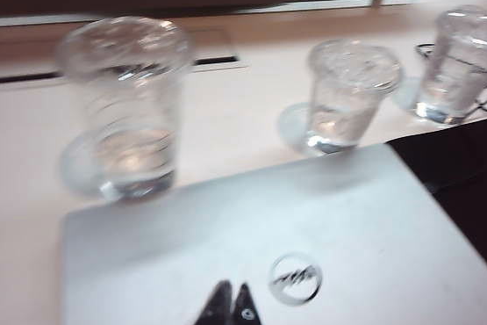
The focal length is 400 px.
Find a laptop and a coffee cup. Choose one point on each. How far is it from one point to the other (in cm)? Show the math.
Laptop: at (335, 234), depth: about 34.6 cm
Coffee cup: at (349, 94), depth: about 37.2 cm
Difference across the image: about 12.5 cm
Depth difference = 37.2 - 34.6 = 2.6 cm
Total distance = sqrt(difference across the image^2 + depth difference^2) = sqrt(12.5^2 + 2.6^2) = 12.8 cm
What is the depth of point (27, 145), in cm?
40.5
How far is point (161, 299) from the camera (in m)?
0.29
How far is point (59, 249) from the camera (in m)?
0.33
